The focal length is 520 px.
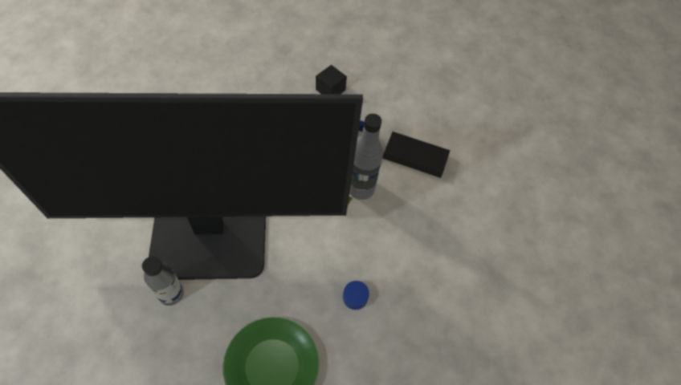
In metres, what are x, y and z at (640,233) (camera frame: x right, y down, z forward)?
(0.629, 0.085, 1.083)

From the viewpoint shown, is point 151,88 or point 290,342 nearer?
point 290,342

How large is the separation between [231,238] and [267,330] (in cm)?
19.7

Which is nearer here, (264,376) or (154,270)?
(154,270)

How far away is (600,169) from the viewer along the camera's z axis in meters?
1.159

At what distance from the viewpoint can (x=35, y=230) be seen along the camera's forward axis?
3.308 feet

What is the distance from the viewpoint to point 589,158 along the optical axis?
117.3 cm

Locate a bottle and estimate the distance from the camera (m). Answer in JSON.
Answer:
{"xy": [367, 159], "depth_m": 0.959}

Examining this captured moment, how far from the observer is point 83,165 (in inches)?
30.36

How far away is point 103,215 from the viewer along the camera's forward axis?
2.980 ft

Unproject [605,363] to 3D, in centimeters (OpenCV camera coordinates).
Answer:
(48.2, 31.3, 94.2)

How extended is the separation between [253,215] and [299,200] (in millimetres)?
100

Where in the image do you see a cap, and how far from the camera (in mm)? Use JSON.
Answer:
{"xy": [356, 295], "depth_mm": 951}

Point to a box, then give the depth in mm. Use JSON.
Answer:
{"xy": [416, 154], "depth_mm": 1123}

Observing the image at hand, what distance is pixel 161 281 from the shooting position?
86.0cm

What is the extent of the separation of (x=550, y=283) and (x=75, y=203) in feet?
2.904

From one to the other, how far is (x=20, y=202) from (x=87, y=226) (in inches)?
5.95

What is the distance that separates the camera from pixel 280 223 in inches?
41.20

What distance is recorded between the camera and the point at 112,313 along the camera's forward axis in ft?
3.073

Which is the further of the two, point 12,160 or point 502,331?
point 502,331
